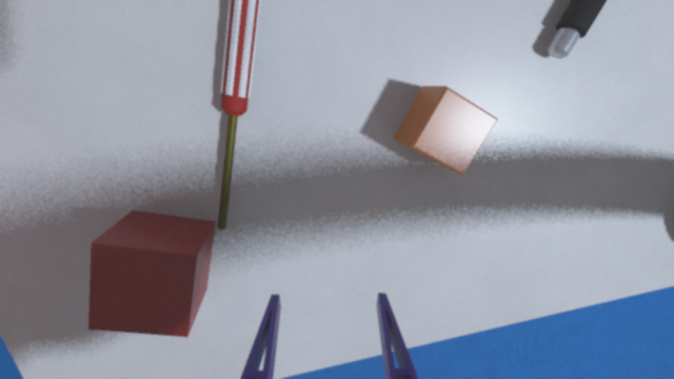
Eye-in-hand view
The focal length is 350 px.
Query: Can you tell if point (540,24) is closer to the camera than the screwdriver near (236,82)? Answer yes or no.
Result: no
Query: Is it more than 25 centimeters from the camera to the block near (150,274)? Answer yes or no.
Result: no
